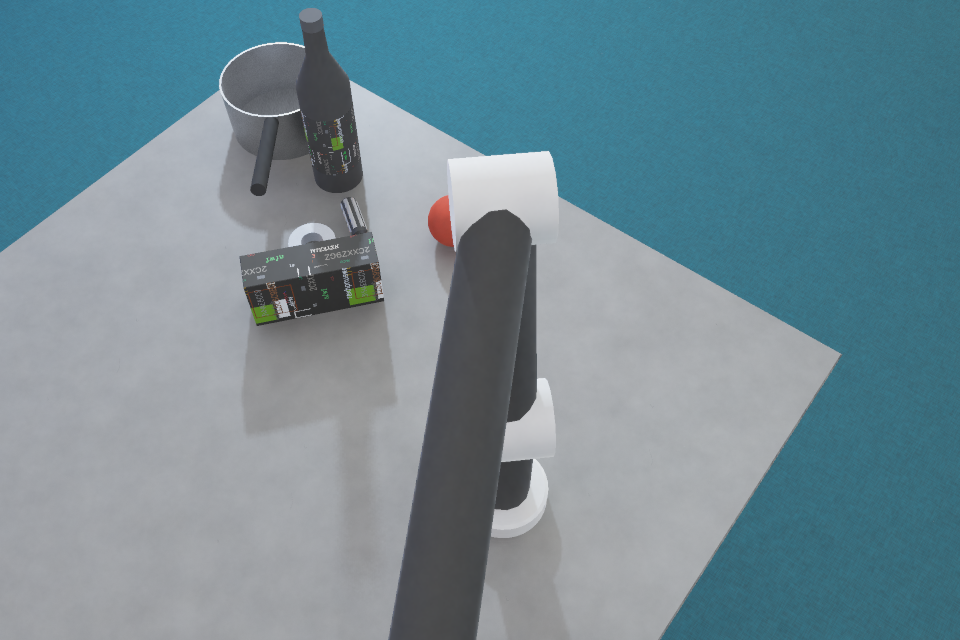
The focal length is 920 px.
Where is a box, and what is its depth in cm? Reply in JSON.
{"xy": [312, 278], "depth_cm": 123.1}
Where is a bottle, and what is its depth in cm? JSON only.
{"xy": [327, 111], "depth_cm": 128.9}
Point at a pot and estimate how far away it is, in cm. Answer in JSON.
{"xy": [265, 93], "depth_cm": 154.6}
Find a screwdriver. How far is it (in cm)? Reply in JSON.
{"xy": [353, 216], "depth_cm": 136.9}
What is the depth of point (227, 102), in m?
1.403
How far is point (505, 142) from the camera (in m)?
2.371
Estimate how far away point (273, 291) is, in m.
1.233
